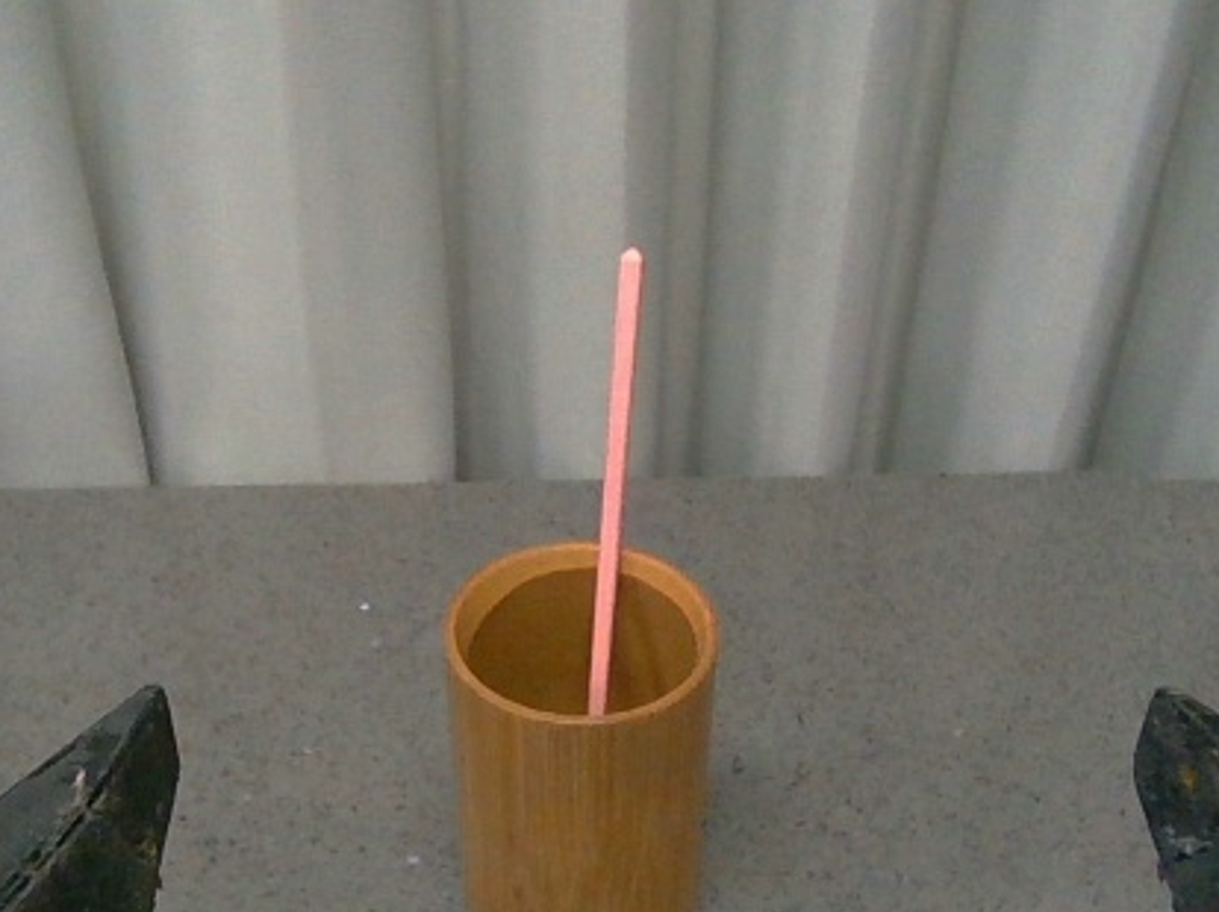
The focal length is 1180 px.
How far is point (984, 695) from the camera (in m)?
0.500
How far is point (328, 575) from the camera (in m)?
0.572
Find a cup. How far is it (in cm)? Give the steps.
Position in the image: (578, 807)
Edge pixels: (457, 773), (705, 773)
Size in pixels = 705 - 457 = 248 px
Real size ~ 7.2 cm
Depth = focal length * real size / size in pixels = 1180 * 7.2 / 248 = 34.3 cm
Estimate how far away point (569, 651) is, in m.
0.382
